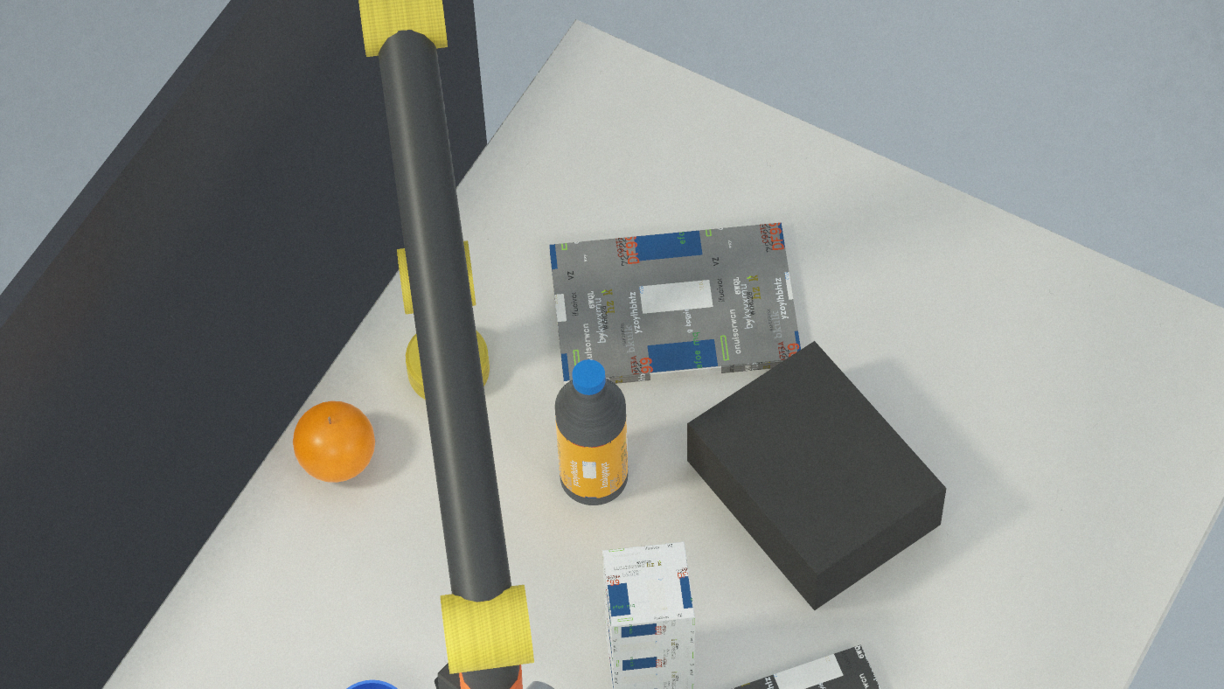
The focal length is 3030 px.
Q1. distance from camera to pixel <622, 615>? Use metres. No need to be exact.
A1. 2.6 m

Q2. how far away is pixel <923, 516> from the book at <676, 303>
Use metres. No need to be exact.
A2. 0.3 m

Q3. Say the depth of the bottle at <592, 435>. Use metres. No need to be exact.
A3. 2.8 m

Q4. For this image, determine the depth of the box at <649, 617>. Use metres. No need to be exact.
A4. 2.6 m

Q5. In this picture, how far from the camera is the book at <676, 303>? Use metres. No need to be exact.
A5. 3.0 m

Q6. Any idea how far the box at <649, 617> is from pixel <1164, 522>? Use metres. No need to be exact.
A6. 0.6 m

Q7. Need depth of pixel <923, 516> from the camera. Use metres. No need to be exact.
A7. 2.8 m

